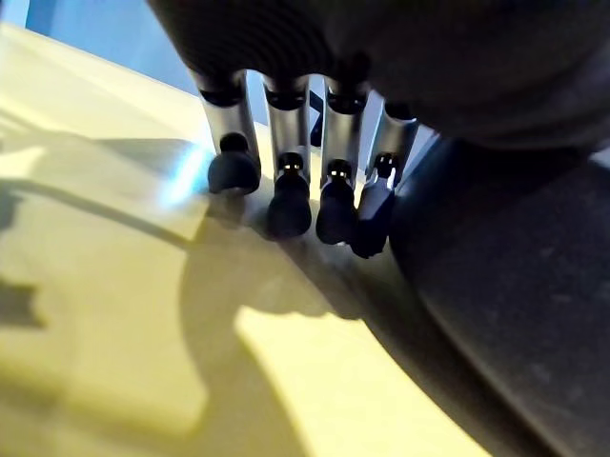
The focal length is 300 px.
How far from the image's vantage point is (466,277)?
0.063 meters

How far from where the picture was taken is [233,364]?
4.5cm

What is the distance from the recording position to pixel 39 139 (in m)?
0.084

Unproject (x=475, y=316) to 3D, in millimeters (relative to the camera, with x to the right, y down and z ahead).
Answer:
(35, 15, 63)

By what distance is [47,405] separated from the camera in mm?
38

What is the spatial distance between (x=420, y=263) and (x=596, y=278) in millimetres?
33

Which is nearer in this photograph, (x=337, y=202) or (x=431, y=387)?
(x=431, y=387)

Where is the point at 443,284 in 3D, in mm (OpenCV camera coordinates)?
(30, 9, 69)

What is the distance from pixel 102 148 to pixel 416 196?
9.9cm

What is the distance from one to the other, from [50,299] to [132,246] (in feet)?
0.066

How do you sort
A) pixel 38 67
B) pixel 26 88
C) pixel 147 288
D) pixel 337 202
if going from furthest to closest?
pixel 38 67
pixel 26 88
pixel 337 202
pixel 147 288

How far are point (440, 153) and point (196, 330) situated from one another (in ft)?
0.232

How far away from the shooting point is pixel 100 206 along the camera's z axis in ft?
0.241

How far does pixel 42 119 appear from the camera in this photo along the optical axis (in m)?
0.094

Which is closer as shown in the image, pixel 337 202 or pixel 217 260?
pixel 217 260

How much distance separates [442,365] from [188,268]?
6.2 cm

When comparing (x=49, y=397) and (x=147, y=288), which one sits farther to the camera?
(x=147, y=288)

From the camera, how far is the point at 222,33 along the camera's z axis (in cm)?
4.8

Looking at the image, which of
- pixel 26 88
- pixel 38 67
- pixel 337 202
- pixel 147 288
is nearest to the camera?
pixel 147 288

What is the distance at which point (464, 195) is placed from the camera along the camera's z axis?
70 millimetres

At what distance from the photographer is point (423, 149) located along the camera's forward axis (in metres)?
0.087

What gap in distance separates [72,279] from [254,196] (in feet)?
0.182

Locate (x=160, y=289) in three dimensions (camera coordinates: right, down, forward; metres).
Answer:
(-0.031, 0.009, 0.062)
